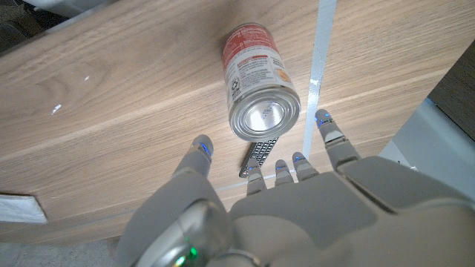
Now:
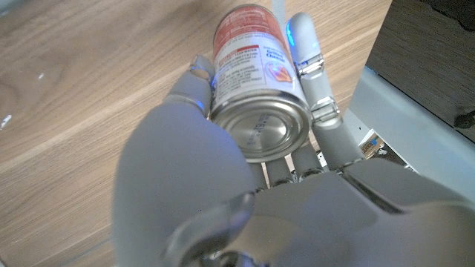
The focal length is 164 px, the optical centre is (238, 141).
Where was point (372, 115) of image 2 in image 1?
[417, 151]
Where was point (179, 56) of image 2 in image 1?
[210, 76]
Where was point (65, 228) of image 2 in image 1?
[92, 197]
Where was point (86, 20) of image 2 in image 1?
[129, 37]
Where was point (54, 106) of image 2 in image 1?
[94, 103]
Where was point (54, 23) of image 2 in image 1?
[102, 37]
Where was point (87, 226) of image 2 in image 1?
[109, 199]
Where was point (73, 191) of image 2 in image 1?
[101, 170]
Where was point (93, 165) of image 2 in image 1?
[120, 154]
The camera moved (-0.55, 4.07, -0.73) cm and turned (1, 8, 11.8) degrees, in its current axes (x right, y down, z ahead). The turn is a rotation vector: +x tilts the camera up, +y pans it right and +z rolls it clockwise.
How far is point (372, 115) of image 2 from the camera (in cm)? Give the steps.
In image 1: (417, 151)
Lens distortion: small
With the camera's turn undone = (417, 151) rotated by (-1, -8, -11.8) degrees = (372, 122)
Shift in y = 122 − 115 = 7 px, too small to triangulate
Depth by eye ≈ 150.8 cm
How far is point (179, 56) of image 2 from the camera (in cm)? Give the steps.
In image 1: (210, 76)
Lens distortion: small, but non-square pixels can throw off triangulation
Depth by eye ≈ 22.3 cm
